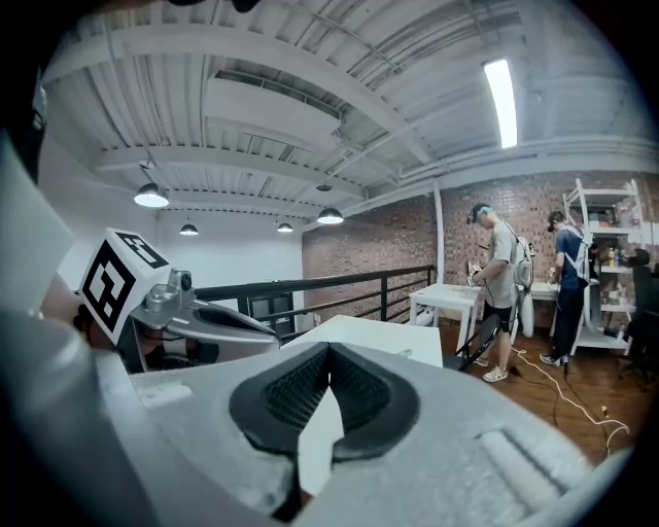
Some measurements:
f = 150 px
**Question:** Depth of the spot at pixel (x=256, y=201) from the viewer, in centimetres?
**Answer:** 411.4 cm

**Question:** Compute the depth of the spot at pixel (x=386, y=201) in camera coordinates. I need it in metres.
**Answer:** 3.443 m

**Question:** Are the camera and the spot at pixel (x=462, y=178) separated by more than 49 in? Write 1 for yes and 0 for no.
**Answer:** 1

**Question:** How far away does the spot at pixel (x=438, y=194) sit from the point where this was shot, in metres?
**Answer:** 2.377 m

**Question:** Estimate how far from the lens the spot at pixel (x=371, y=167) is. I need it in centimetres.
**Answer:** 242.8 cm

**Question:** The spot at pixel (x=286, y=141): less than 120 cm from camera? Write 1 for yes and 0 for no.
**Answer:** 0

